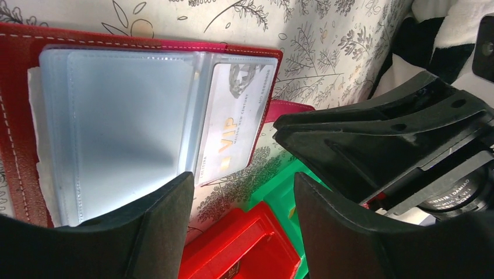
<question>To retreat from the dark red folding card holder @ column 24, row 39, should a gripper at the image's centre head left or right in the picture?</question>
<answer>Right</answer>
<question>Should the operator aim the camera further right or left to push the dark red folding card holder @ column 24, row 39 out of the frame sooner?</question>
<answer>Right</answer>
